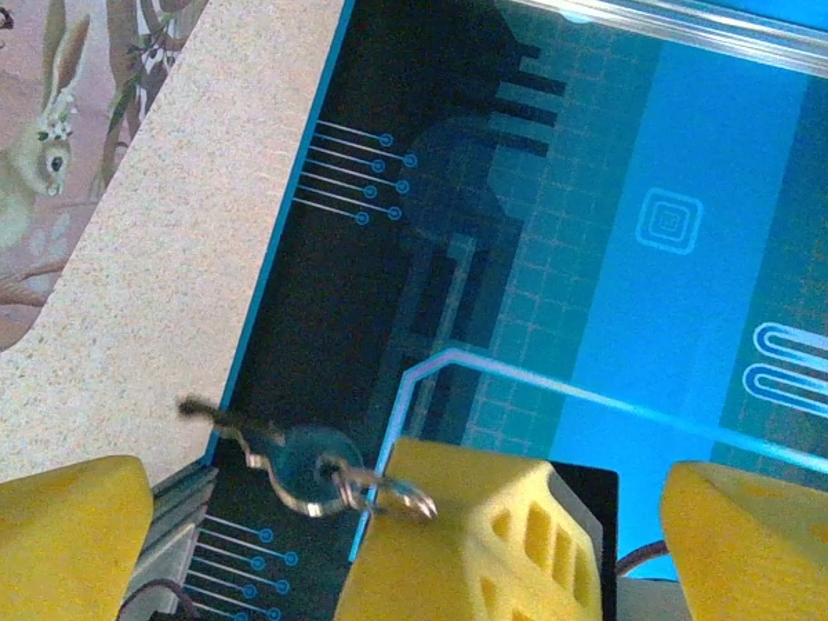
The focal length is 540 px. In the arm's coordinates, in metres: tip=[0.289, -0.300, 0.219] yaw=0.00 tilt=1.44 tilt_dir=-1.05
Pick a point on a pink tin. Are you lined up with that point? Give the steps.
Pink tin: pixel (37, 166)
Where the gripper would land if it went straight down: (403, 486)
Gap right in the image ≈ 0.044 m (measured parallel to the ground, though from here the point appears left of the landing spot)
Gap up in the image ≈ -0.052 m (measured parallel to the ground, though from here the point appears above the landing spot)
Image right, in the arm's axes = (cos(yaw), sin(yaw)) = (cos(0.00), sin(0.00)) = (1.000, 0.000)
Image up, in the arm's axes = (-sin(yaw), cos(yaw)) = (0.000, 1.000)
Move = gap right * image right + gap up * image up = 0.044 * (1.000, 0.000) + (-0.052) * (0.000, 1.000) = (0.044, -0.052) m
New position = tip + move = (0.289, -0.300) + (0.044, -0.052) = (0.333, -0.352) m
Length of the move = sqrt(0.044^2 + (-0.052)^2) = 0.068 m
Lined up (within 0.02 m)? 0.068 >= 0.02, so no
